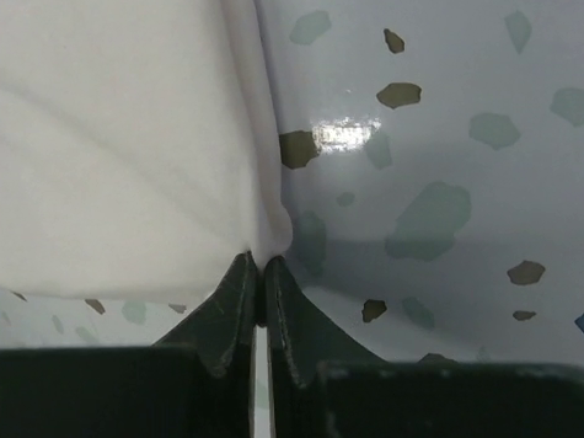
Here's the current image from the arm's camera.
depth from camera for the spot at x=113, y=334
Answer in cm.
21.5
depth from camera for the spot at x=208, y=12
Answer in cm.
11.8
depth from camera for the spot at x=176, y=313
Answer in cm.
18.8
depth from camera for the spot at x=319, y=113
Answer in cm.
12.7
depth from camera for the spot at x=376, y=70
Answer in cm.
11.6
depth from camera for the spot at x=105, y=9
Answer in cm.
13.3
